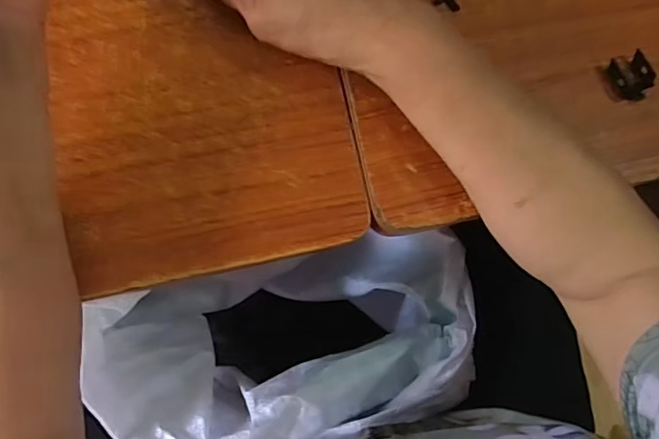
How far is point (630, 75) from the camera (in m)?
0.352
